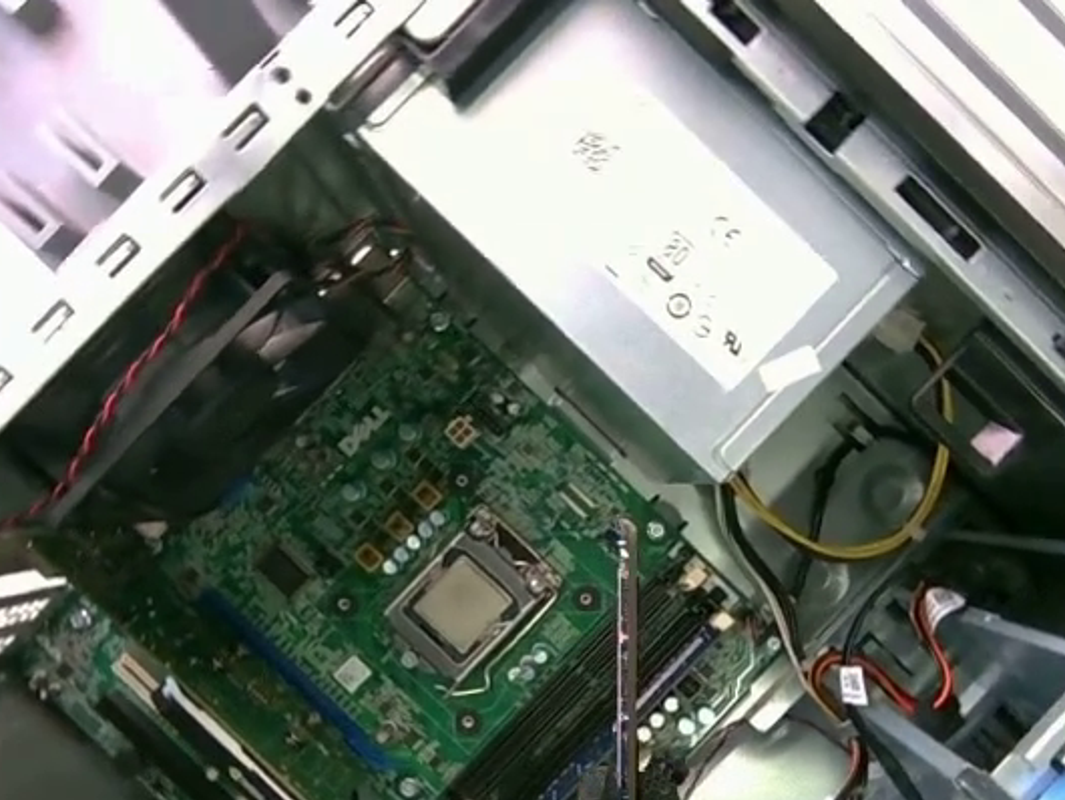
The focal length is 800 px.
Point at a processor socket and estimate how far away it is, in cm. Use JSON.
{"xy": [485, 587], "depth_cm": 34.4}
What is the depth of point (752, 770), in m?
0.369
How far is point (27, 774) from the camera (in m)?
0.308
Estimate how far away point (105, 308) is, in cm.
19.0
